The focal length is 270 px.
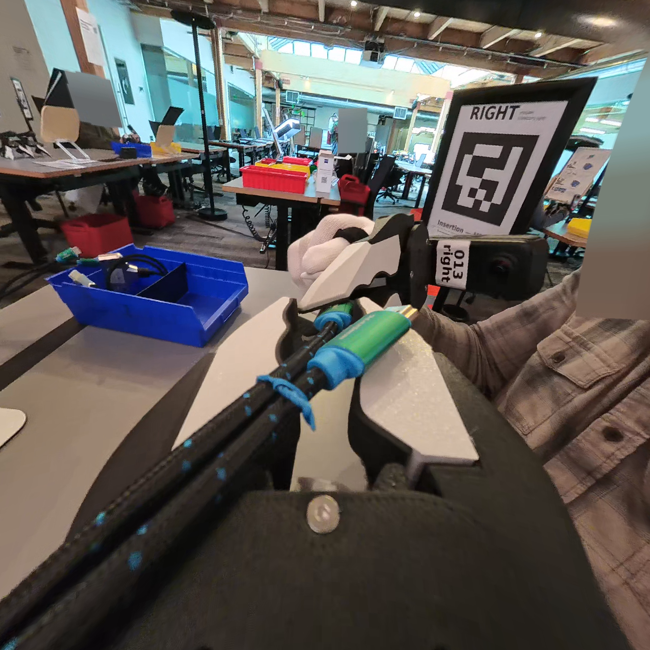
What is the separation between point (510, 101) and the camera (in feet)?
1.592

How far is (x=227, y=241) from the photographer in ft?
10.049

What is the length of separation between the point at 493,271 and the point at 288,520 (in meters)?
0.219

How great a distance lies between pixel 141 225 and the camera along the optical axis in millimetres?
3164

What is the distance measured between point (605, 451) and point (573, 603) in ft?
0.970

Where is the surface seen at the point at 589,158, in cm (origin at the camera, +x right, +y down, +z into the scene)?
(235.5, -147.8, 242.8)

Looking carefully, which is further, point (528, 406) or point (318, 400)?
point (318, 400)

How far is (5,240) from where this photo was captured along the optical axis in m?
2.453

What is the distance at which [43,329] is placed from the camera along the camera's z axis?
0.527m

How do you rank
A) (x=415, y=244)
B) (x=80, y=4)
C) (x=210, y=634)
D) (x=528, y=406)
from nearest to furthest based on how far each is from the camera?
(x=210, y=634), (x=415, y=244), (x=528, y=406), (x=80, y=4)

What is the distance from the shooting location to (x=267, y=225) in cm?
339.5

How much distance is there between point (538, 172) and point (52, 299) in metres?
1.015

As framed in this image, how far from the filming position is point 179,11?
2.623 metres

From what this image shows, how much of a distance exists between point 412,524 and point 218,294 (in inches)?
27.68

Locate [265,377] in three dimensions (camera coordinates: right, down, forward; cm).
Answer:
(-1.7, 1.5, 8.0)

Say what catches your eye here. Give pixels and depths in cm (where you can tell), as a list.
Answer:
- blue tie (288,390)
- plaid shirt (562,387): 29.3 cm
- grey table (88,380): 44.4 cm
- blue bin (151,291)

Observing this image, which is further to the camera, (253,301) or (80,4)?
(80,4)

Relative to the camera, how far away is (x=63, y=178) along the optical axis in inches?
74.57
